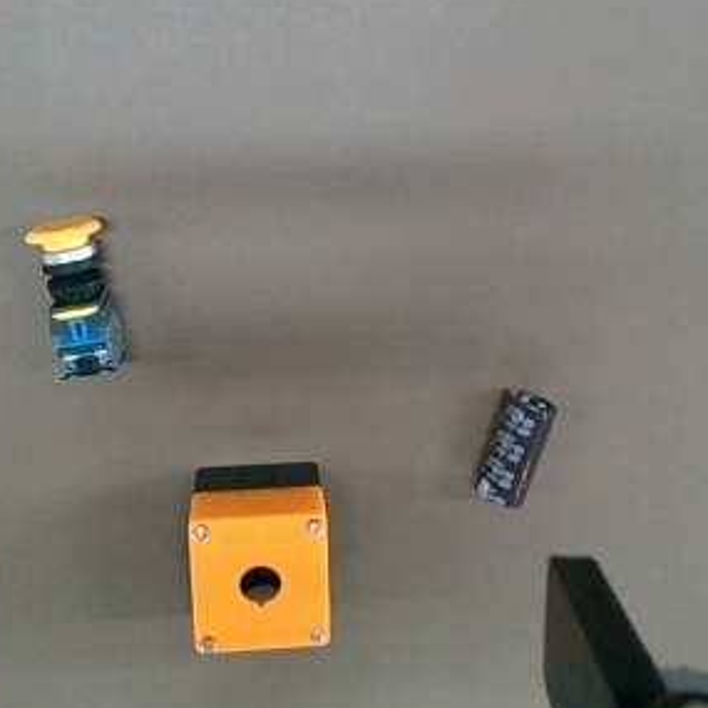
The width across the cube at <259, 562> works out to 0.07 m.
